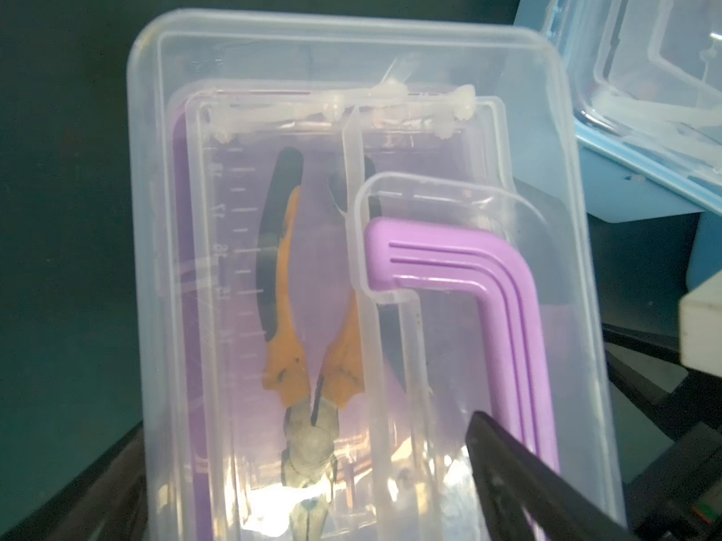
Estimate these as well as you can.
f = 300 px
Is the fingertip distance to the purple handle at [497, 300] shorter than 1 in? Nope
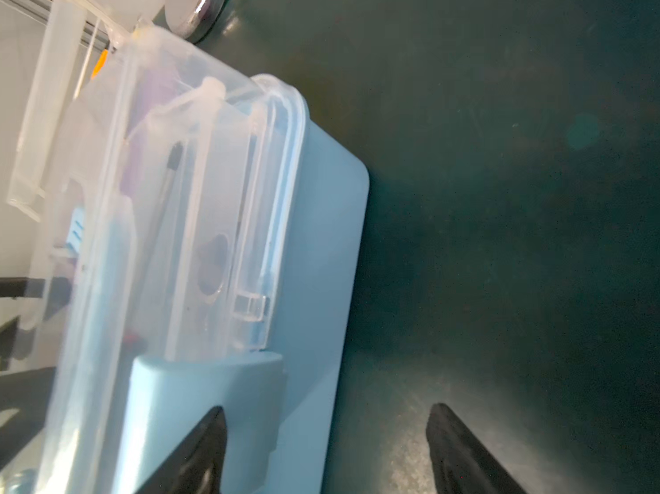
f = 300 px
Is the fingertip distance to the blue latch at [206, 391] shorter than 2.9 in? Yep
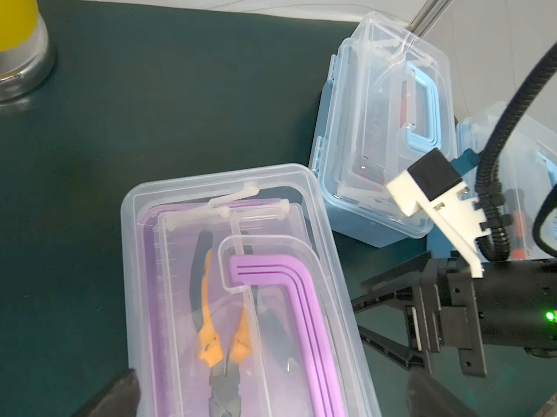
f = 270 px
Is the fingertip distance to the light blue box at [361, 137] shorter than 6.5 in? Nope
